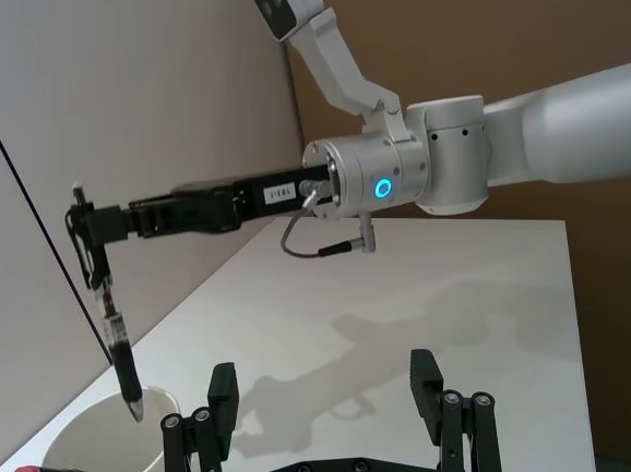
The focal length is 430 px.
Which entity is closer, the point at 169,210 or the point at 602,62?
the point at 169,210

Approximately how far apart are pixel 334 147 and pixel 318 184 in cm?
3.1

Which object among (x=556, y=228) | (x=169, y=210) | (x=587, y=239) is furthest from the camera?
(x=587, y=239)

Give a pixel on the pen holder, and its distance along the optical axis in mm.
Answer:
(103, 452), 307 mm

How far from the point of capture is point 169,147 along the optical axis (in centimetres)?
60.6

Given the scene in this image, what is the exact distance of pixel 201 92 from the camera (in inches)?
25.92

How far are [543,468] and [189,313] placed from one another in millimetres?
448

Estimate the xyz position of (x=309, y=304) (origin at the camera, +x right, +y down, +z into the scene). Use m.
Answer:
(-0.008, 0.094, 0.588)

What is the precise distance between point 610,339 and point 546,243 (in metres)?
0.311

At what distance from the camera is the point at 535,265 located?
599 millimetres

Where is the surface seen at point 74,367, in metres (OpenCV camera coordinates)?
(-0.278, 0.152, 0.489)

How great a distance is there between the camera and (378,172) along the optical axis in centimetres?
29.1

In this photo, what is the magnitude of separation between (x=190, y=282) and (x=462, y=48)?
571mm

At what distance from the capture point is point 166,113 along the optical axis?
1.962 feet

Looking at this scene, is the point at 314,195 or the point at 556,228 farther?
the point at 556,228

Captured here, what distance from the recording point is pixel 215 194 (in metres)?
0.229

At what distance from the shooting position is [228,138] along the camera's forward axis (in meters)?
0.727

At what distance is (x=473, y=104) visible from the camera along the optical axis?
0.316m
